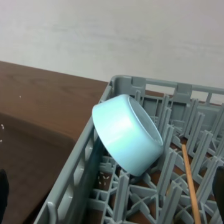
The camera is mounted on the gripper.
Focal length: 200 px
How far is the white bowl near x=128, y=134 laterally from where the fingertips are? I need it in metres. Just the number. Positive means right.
0.019
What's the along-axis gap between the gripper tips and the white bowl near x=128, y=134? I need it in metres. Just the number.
0.134
